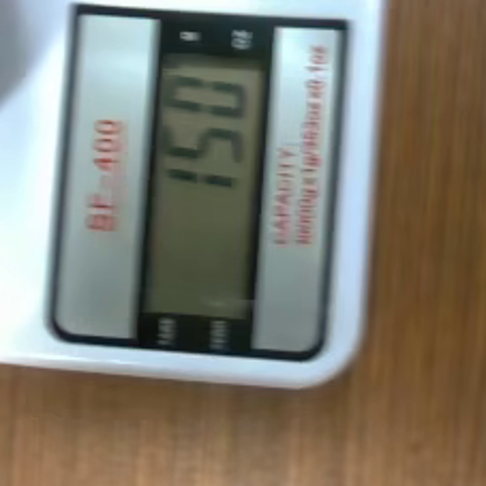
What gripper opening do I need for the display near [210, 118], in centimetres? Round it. 2 centimetres or so.
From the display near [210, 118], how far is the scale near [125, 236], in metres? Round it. About 0.03 metres, straight-line.
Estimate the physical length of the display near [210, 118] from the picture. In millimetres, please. That's around 52 millimetres.
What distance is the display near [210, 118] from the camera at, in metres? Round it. The camera is 0.14 metres from the display near [210, 118].
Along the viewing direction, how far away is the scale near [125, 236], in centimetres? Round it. The scale near [125, 236] sits about 14 centimetres away.
